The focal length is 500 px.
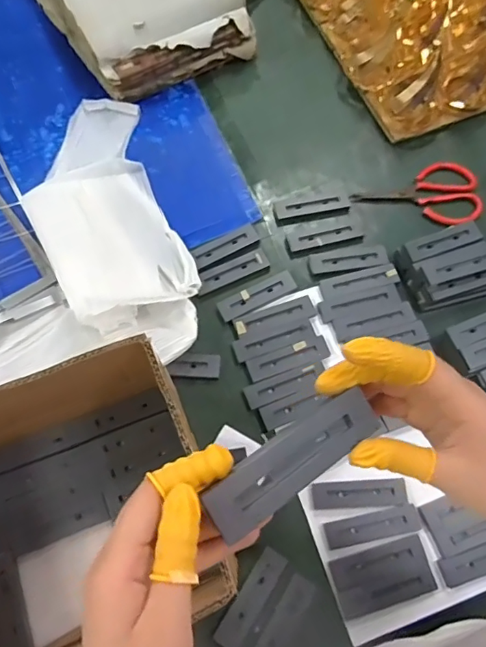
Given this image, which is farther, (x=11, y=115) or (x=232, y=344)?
(x=11, y=115)

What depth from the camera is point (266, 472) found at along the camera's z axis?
27.4 centimetres

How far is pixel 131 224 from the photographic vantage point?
690mm

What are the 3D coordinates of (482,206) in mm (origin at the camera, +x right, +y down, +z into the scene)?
(349, -170, 730)

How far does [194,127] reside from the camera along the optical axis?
2.567 ft

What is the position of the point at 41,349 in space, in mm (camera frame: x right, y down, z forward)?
(-254, 33, 632)

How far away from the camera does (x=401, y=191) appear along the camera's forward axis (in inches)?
29.22

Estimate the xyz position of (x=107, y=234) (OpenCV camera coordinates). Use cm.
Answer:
(-17.8, -11.8, 66.1)

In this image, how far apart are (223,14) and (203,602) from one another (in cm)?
78.5

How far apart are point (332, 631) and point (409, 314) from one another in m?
0.391

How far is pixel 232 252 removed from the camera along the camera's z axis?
0.702 metres

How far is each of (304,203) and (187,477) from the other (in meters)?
0.556

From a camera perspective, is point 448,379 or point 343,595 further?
point 343,595

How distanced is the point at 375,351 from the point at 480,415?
2.64 inches

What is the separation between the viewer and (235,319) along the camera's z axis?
665mm

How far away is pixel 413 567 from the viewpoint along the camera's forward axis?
1.856 feet

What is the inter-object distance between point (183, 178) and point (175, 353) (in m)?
0.290

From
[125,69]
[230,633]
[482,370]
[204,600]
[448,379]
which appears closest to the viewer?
[448,379]

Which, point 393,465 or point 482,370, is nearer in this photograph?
point 393,465

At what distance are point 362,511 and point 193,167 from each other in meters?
0.534

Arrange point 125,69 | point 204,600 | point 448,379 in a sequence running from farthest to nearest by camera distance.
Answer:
1. point 125,69
2. point 204,600
3. point 448,379

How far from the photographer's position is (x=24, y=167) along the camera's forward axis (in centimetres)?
74.6

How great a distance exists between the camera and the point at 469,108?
778 mm
